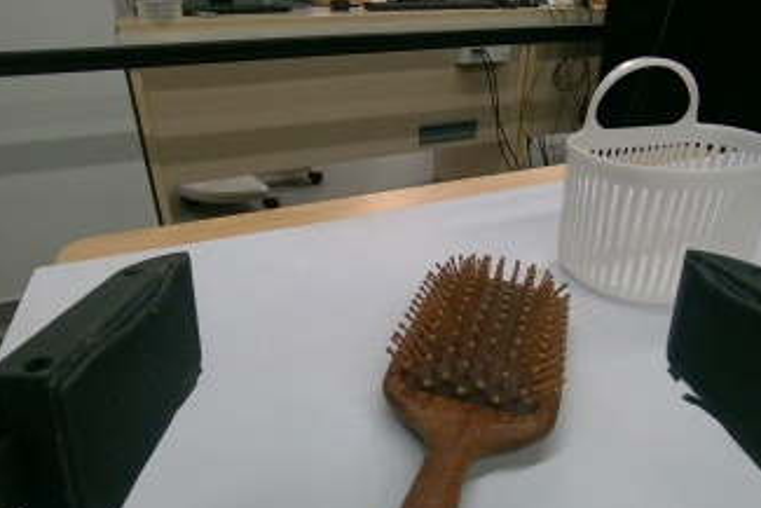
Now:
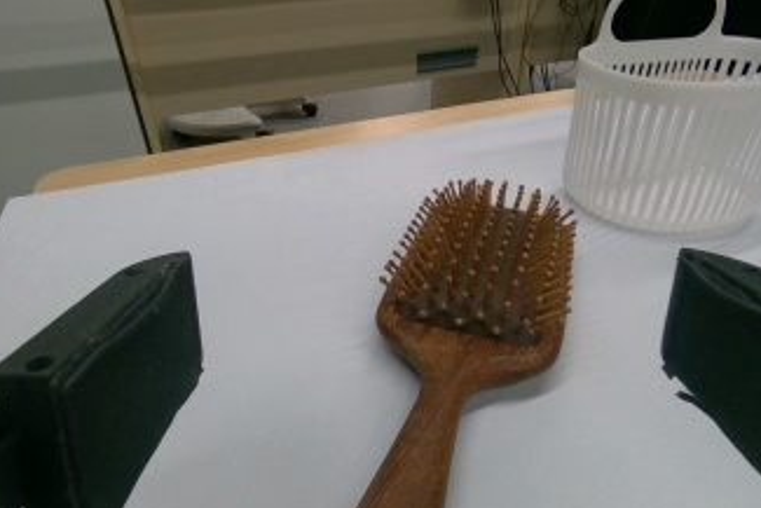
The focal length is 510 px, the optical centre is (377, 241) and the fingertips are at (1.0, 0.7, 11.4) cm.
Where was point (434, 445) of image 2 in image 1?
out of view
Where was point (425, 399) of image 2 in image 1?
[429, 465]
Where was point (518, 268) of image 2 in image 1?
[515, 340]
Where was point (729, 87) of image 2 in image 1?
[705, 171]
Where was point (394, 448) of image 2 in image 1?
out of view
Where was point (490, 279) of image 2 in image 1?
[489, 351]
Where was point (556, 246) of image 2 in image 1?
[550, 319]
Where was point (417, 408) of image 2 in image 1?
[422, 474]
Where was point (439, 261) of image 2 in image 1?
[441, 332]
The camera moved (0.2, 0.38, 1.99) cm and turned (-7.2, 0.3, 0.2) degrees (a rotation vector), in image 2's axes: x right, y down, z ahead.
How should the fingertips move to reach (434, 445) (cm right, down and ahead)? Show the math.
Same point in image 1: out of view, so can't triangulate
Depth by eye ≈ 17.3 cm
Right of the camera = (x - centre x) · depth / focal length = (434 - 377) · 17.3 / 510 = 1.9 cm
Down from the camera = (y - centre y) · depth / focal length = (445 - 241) · 17.3 / 510 = 6.9 cm
From the fingertips = (right, down, depth) - fingertips = (1.9, 6.9, 17.3) - (1.0, 0.7, 11.4) = (0.9, 6.2, 5.9) cm
Would the fingertips close on that exact spot? no
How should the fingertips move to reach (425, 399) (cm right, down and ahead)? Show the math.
Same point in image 1: (429, 465)
Lens distortion: small
Without the rotation = (429, 465) rotated by (7.2, -0.3, -0.2) degrees = (425, 392)
Shift in y = 392 - 399 = -7 px, too small to triangulate
Depth by eye ≈ 19.0 cm
Right of the camera = (x - centre x) · depth / focal length = (425 - 377) · 19.0 / 510 = 1.8 cm
Down from the camera = (y - centre y) · depth / focal length = (399 - 241) · 19.0 / 510 = 5.9 cm
From the fingertips = (right, down, depth) - fingertips = (1.8, 5.9, 19.0) - (1.0, 0.7, 11.4) = (0.8, 5.2, 7.6) cm
Would the fingertips close on that exact spot? no
